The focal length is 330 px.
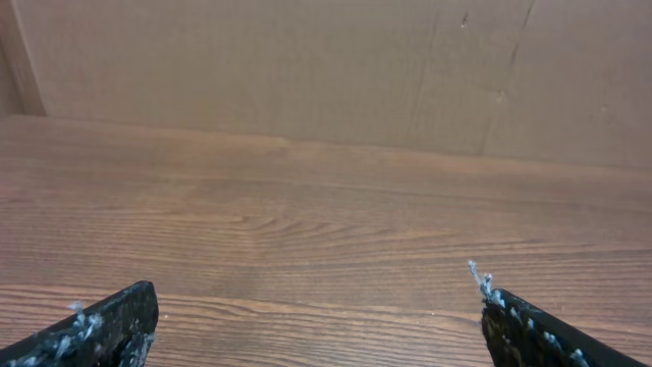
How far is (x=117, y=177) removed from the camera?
17.85 inches

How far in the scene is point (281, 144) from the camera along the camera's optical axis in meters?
0.597

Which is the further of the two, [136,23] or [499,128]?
[499,128]

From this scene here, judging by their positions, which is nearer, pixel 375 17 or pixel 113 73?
pixel 375 17

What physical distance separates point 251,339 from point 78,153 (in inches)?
17.12

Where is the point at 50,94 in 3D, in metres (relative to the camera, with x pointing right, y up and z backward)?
(-0.503, 0.163, -0.595)

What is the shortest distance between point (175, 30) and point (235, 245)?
0.397m

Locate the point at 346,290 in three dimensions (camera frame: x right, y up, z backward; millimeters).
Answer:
(19, -102, -319)

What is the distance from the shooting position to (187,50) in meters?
0.556

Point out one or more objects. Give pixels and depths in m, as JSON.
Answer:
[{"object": "brown cardboard wall", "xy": [326, 70], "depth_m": 0.569}]

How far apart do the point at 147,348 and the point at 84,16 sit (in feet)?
2.119

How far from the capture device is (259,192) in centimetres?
45.5

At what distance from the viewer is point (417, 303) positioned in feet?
1.024

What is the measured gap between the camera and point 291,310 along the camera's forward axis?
292 millimetres

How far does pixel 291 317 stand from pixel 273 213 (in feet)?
0.505

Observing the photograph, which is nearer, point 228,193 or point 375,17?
point 228,193

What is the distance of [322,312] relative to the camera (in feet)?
0.965

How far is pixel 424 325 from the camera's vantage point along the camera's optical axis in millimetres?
291
